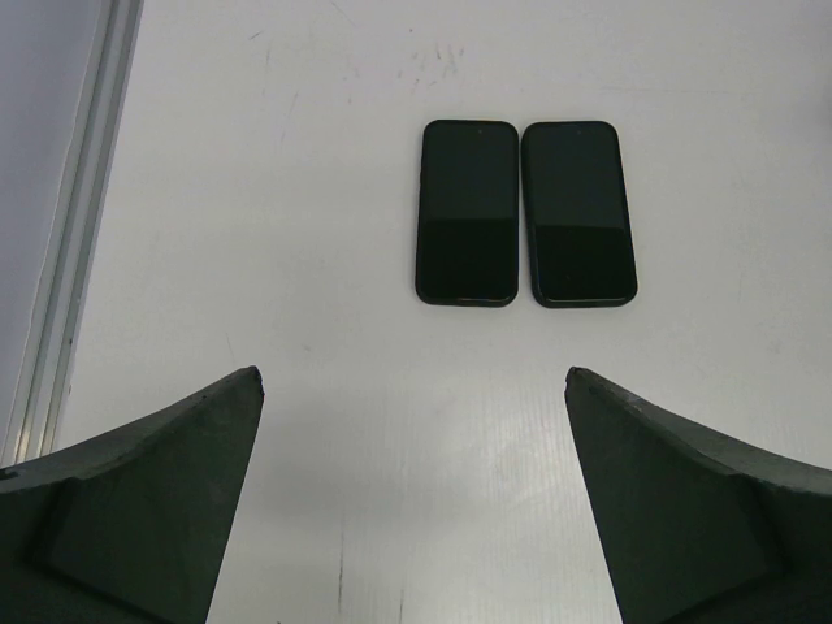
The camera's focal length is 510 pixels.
The black phone at pixel 469,191 width?
Just about 7.5 centimeters.
